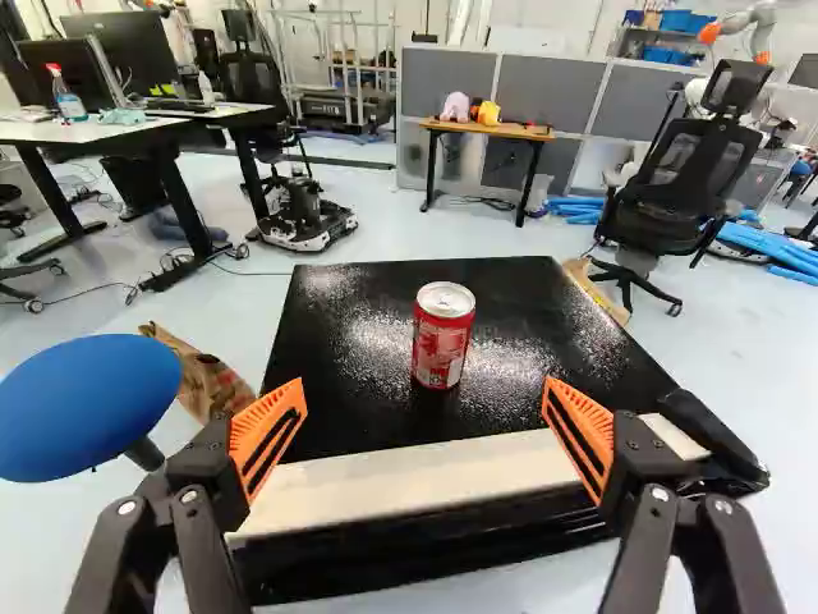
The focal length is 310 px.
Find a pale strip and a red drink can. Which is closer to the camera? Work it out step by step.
Pale strip: pixel (409, 481), depth ≈ 25.6 cm
Red drink can: pixel (444, 343), depth ≈ 29.0 cm
Depths: 25.6 < 29.0
Closer to the camera: pale strip
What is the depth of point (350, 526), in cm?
23.4
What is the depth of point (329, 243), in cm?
224.3
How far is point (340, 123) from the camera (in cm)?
494.0
